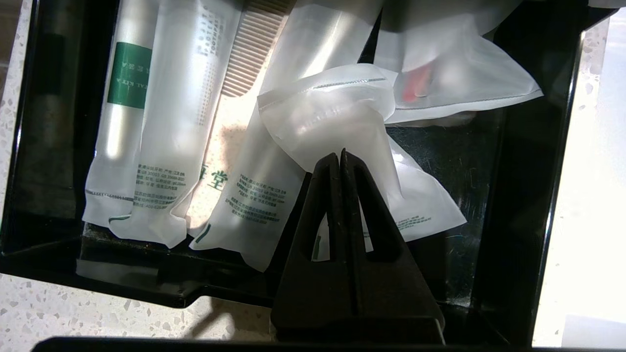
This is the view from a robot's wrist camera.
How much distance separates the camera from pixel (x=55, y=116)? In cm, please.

around 13.7 centimetres

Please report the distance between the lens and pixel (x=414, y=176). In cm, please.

around 13.8 centimetres

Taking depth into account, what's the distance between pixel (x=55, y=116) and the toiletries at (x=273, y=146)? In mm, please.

around 96 millimetres

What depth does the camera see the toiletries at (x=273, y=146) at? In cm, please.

around 13.6 centimetres

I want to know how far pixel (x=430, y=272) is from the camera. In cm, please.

around 15.1 centimetres

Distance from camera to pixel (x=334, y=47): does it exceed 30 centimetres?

no

